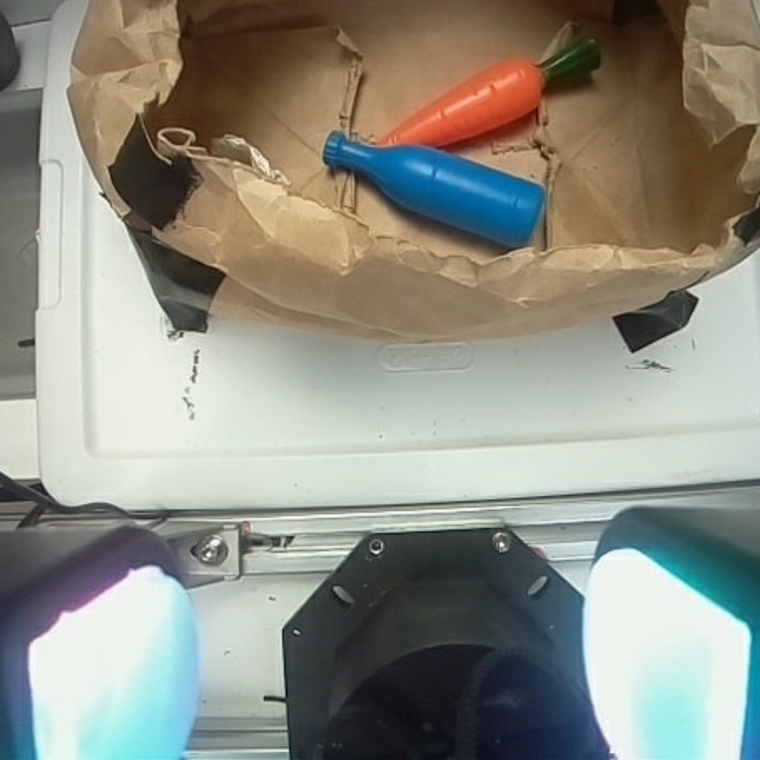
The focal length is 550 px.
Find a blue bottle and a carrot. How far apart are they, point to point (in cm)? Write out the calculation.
Blue bottle: pixel (460, 192), depth ≈ 26.5 cm
Carrot: pixel (501, 92), depth ≈ 27.1 cm
Offset in the image plane ≈ 5.8 cm
Depth offset = 27.1 − 26.5 = 0.6 cm
Distance = √(offset in the image plane² + depth offset²) = √(5.8² + 0.6²) = 5.8 cm
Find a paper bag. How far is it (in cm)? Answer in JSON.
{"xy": [219, 67], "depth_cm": 29.5}
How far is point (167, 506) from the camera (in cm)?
28.7
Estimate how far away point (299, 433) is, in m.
0.289
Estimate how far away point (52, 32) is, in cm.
30.9
